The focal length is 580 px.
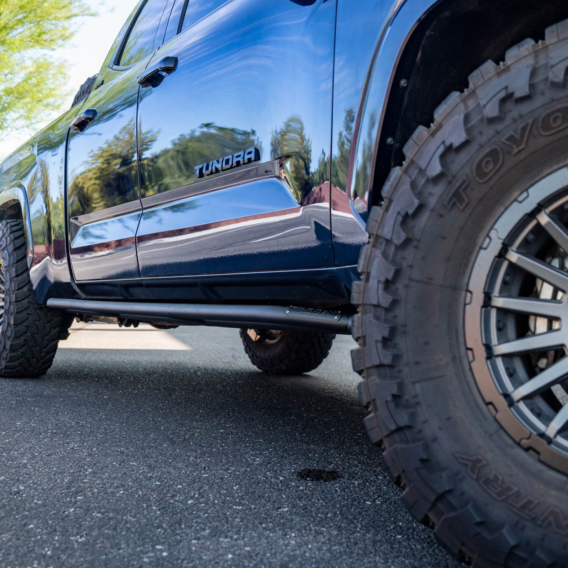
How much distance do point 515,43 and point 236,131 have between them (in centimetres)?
81

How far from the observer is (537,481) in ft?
3.18

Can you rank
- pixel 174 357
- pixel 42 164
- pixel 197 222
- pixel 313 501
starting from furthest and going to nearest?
pixel 174 357
pixel 42 164
pixel 197 222
pixel 313 501

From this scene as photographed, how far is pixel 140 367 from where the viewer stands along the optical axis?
3.90 metres

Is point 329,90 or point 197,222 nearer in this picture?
point 329,90

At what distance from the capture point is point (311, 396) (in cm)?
299

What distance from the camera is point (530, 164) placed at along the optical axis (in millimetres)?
1030

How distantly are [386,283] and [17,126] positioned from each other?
1516 centimetres

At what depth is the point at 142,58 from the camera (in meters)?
2.57

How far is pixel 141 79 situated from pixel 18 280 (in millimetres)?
1532

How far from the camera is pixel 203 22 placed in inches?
81.5

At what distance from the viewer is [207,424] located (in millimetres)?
2293

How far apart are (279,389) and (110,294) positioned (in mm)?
1076

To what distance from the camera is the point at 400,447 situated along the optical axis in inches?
42.3

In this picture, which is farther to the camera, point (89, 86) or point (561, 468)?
point (89, 86)

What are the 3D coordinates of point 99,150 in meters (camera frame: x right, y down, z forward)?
(-0.80, -0.58, 2.54)

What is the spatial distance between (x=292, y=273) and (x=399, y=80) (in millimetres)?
587

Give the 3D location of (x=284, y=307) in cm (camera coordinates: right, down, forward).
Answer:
(0, 7, 175)

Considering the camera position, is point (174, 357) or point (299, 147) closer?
point (299, 147)

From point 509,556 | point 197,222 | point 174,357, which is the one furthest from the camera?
point 174,357

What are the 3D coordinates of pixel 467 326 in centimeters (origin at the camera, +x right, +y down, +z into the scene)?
(33, 8, 107)

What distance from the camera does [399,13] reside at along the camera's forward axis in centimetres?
134

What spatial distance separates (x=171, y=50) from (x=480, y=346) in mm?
1705
